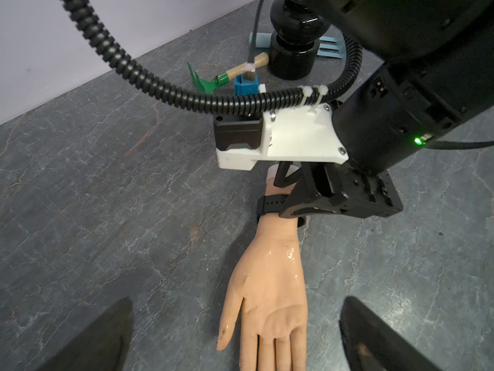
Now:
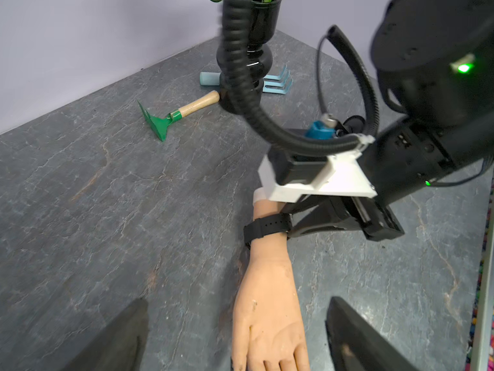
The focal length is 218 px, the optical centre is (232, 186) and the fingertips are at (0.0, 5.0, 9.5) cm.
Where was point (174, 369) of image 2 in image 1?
[212, 314]
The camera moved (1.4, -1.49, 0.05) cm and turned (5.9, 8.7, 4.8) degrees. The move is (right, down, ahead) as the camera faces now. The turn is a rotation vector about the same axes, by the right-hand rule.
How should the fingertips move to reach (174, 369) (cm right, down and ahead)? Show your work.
Match in image 1: (212, 314)
Lens distortion: small, but non-square pixels can throw off triangulation
Depth by eye ≈ 22.9 cm
Right of the camera ≈ -6.1 cm
Down from the camera ≈ 18.1 cm
From the fingertips = (right, down, depth) - fingertips = (-6.1, 18.1, 22.9) - (0.0, 5.0, 9.5) = (-6.1, 13.1, 13.4) cm
Would closing now pinch that exact spot? no
